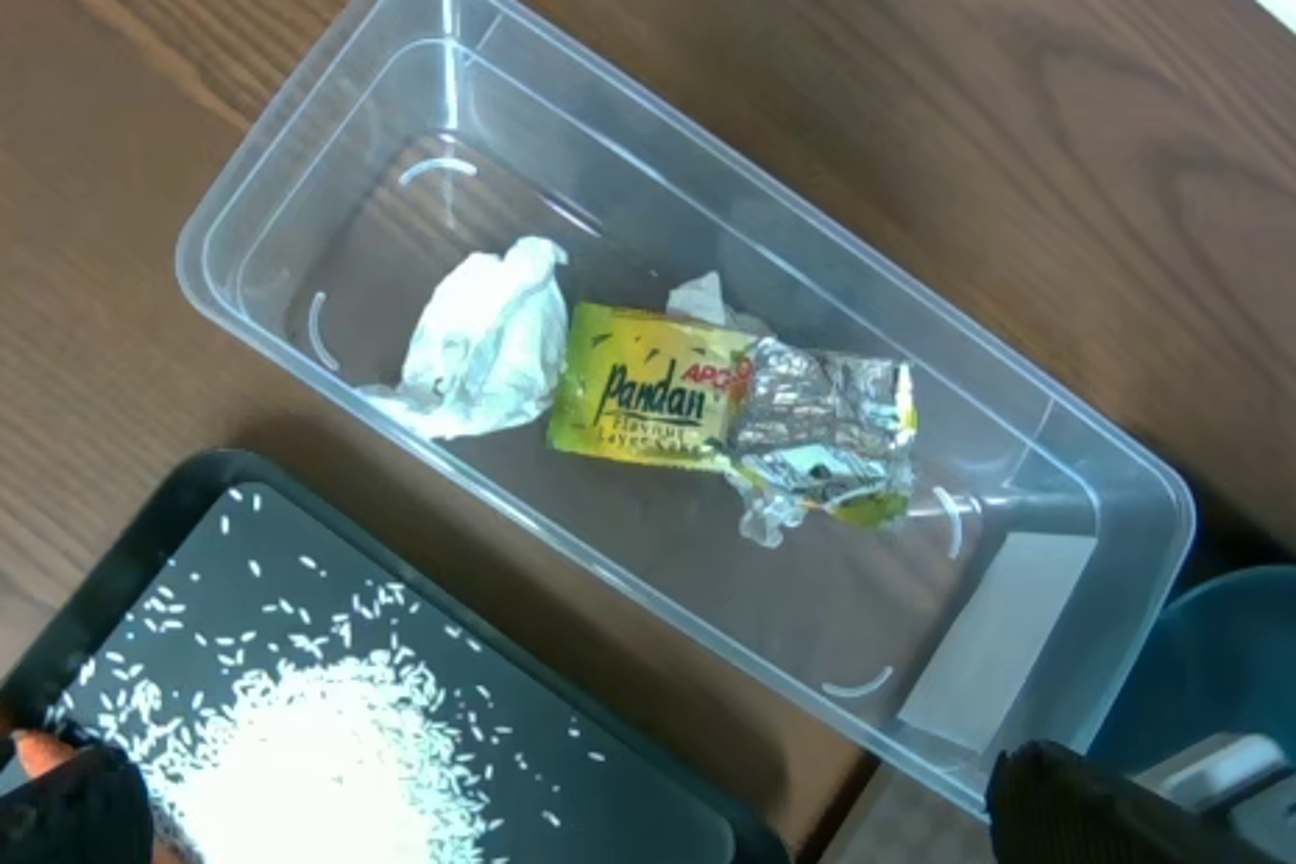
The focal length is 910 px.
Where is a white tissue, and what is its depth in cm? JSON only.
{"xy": [486, 344], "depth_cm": 32.6}
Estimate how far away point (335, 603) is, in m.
0.347
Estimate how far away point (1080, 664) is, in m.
0.303
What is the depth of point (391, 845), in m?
0.344
